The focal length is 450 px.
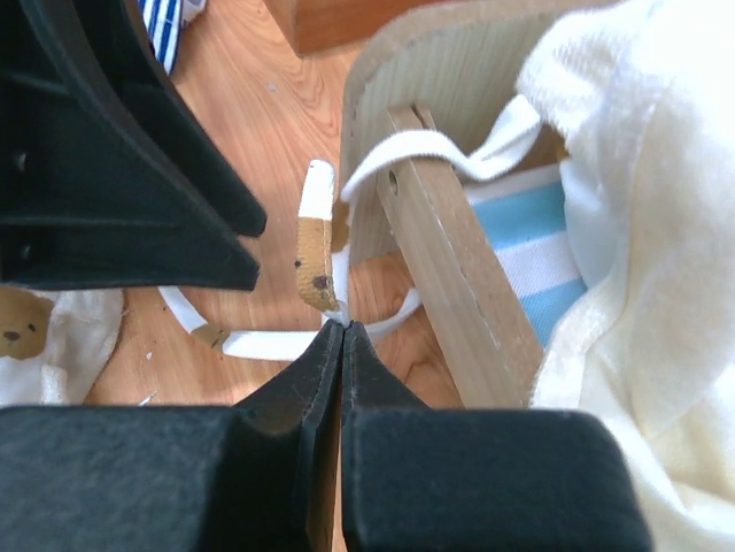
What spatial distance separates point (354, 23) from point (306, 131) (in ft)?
0.329

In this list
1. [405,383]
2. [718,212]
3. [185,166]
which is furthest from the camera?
[405,383]

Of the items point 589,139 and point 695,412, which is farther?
point 589,139

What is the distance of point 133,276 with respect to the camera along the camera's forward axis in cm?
15.3

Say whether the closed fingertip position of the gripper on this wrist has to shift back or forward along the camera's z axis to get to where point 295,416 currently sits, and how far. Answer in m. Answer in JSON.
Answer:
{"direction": "back", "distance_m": 0.078}

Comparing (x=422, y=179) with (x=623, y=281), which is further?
(x=422, y=179)

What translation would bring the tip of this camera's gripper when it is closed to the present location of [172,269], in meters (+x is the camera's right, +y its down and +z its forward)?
(-0.062, -0.021, 0.009)

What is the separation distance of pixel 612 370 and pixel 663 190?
0.187 ft

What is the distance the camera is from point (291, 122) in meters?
0.312

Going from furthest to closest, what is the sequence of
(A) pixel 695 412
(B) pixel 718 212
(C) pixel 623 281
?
(C) pixel 623 281
(A) pixel 695 412
(B) pixel 718 212

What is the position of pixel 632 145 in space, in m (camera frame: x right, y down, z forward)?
(0.053, -0.025, 0.087)

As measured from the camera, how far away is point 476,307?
0.129 metres

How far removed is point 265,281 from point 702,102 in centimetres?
21.9

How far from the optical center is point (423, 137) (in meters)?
0.148

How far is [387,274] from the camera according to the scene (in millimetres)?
266

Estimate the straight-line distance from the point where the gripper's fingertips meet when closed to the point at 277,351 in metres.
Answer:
0.096

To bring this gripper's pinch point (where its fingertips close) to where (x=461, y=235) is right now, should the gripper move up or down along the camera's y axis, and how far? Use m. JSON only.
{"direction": "up", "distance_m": 0.031}

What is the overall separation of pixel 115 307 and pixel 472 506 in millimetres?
246

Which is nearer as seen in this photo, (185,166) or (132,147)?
(132,147)

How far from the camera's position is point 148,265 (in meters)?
0.155

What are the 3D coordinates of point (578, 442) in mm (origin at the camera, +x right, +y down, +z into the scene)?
(15, 12, 32)

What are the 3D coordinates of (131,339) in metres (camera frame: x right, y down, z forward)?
(-0.125, 0.036, 0.238)

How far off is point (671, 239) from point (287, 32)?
332mm

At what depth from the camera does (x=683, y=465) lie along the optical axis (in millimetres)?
98

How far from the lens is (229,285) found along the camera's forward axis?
6.58 inches

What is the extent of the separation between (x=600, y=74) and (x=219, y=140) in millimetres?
243

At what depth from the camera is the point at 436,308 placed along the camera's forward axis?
0.163 metres
